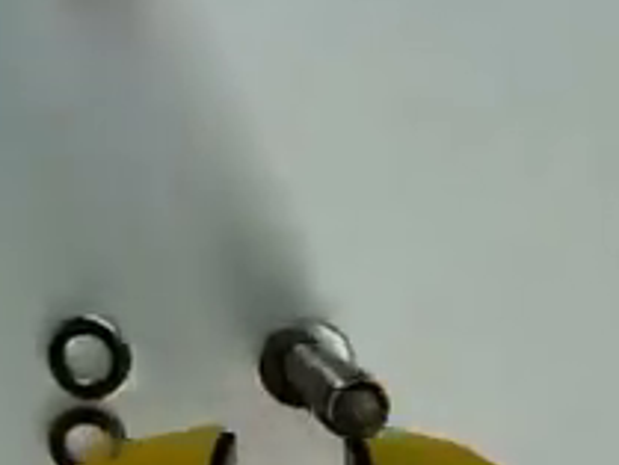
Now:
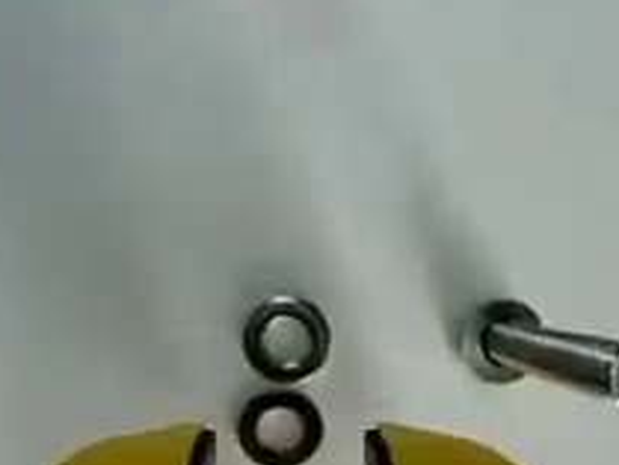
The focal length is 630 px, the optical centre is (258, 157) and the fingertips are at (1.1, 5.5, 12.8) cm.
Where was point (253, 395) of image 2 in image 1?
[60, 411]
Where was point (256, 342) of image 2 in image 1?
[60, 359]
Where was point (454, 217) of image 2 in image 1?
[263, 234]
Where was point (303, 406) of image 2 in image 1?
[108, 423]
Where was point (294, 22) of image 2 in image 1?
[104, 44]
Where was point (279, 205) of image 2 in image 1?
[84, 226]
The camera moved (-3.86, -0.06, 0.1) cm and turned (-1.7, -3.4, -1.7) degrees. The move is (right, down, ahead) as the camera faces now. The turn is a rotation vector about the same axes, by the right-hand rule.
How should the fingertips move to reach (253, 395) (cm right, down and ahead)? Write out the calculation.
Same point in image 1: (60, 411)
Lens distortion: too large to triangulate
Depth by eye ≈ 13.8 cm
Right of the camera ≈ -0.1 cm
Down from the camera ≈ 5.5 cm
Offset = (right, down, depth) - fingertips = (-0.1, 5.5, 13.8) - (1.1, 5.5, 12.8) = (-1.2, 0.0, 1.0) cm
Between the fingers? maybe
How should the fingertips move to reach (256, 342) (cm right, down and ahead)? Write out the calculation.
Same point in image 1: (60, 359)
Lens distortion: too large to triangulate
Depth by eye ≈ 13.9 cm
Right of the camera = (x - centre x) * depth / focal length = (256 - 258) * 13.9 / 630 = 0.0 cm
Down from the camera = (y - centre y) * depth / focal length = (342 - 157) * 13.9 / 630 = 4.1 cm
Offset = (right, down, depth) - fingertips = (0.0, 4.1, 13.9) - (1.1, 5.5, 12.8) = (-1.1, -1.4, 1.1) cm
Between the fingers? maybe
